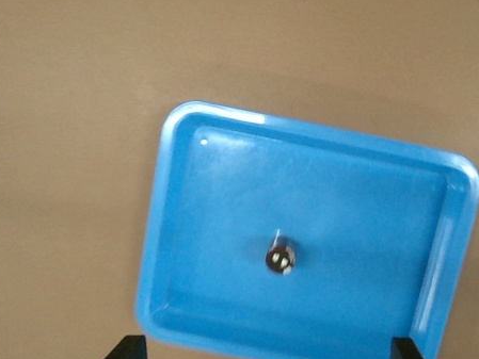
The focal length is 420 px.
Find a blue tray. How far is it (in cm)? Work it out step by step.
Position in the image: (374, 212)
Edge pixels: (149, 214), (457, 278)
Size in the image = sqrt((457 - 149)^2 + (278 - 214)^2) = 315 px
Physical size: about 33.2 cm
Distance from the camera = focal length * physical size / size in the image = 420 * 33.2 / 315 = 44.3 cm
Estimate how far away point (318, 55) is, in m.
0.43
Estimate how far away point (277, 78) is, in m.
0.44
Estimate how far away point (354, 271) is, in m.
0.47
